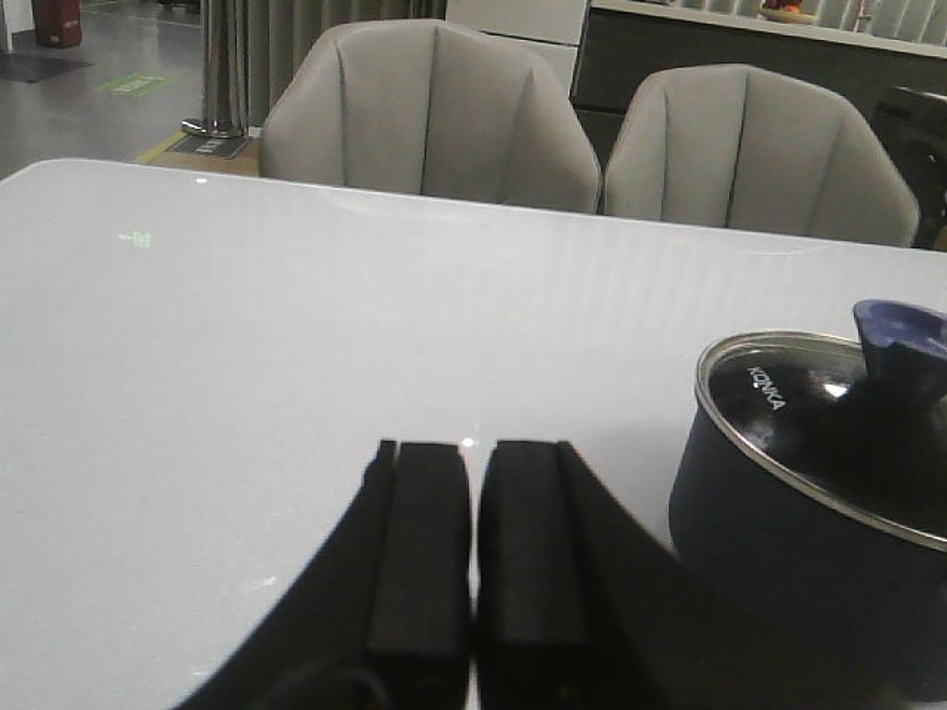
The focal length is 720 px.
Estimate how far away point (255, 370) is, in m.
0.472
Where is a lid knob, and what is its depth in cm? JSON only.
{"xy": [903, 336], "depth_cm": 31.0}
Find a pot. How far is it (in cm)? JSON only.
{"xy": [810, 491], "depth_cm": 27.6}
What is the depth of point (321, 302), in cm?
57.3
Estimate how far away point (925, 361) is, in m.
0.294
